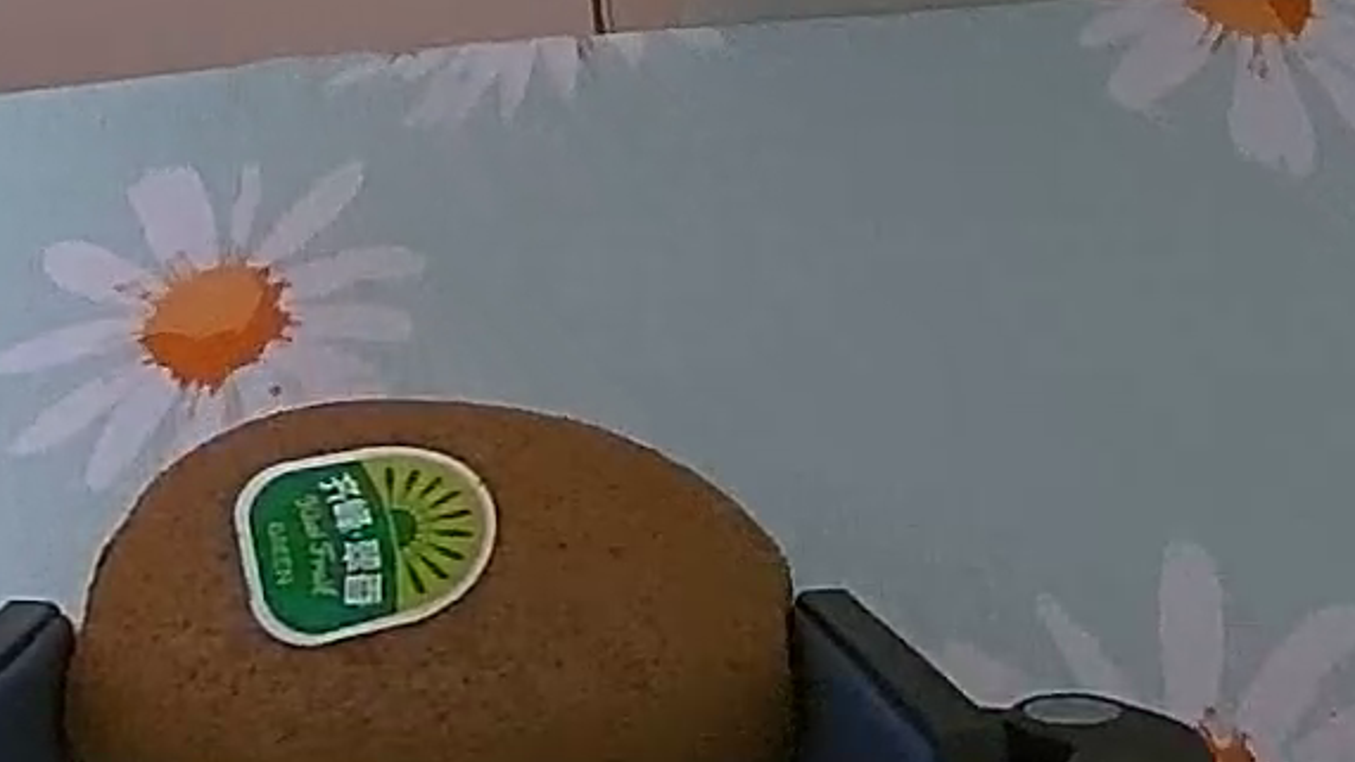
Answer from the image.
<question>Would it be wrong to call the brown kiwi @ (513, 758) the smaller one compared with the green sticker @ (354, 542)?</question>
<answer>Yes</answer>
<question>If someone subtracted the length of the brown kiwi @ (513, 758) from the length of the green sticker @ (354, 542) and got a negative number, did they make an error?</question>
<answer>No</answer>
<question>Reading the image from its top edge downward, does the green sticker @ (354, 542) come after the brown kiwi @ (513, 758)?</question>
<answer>No</answer>
